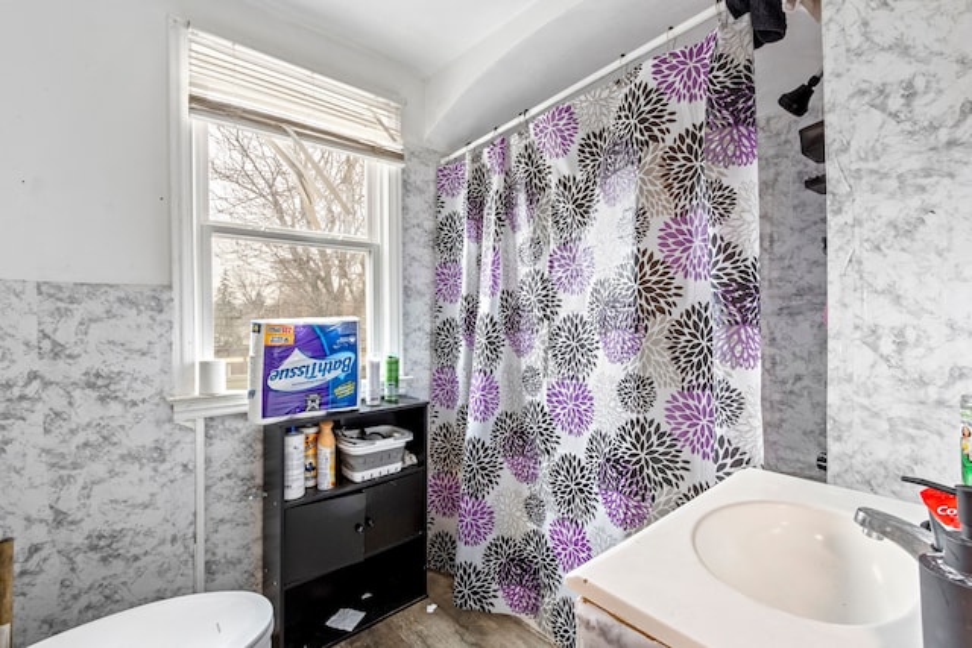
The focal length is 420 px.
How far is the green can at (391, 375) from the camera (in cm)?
184.6
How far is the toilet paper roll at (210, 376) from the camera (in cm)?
144.5
